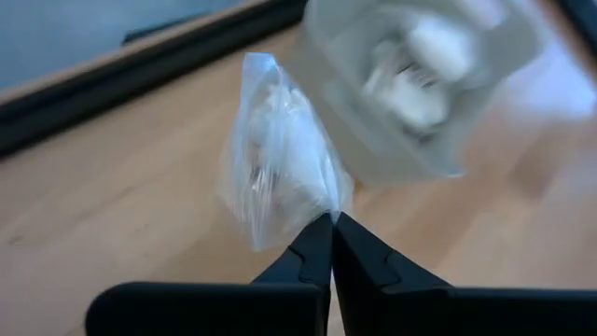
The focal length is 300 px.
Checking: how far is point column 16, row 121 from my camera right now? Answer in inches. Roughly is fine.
about 6 inches
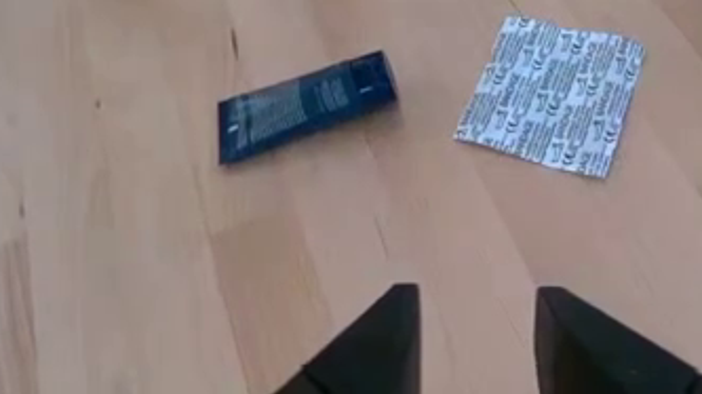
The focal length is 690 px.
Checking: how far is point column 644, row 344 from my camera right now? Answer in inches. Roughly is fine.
about 3 inches
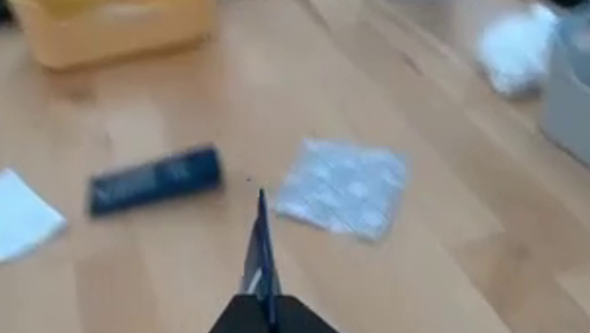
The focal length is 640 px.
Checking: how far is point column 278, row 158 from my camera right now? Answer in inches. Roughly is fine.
about 20 inches
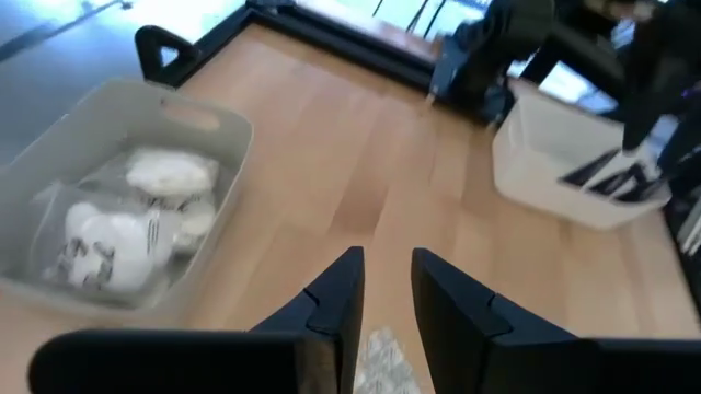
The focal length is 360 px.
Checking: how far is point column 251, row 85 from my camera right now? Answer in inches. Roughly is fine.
about 19 inches
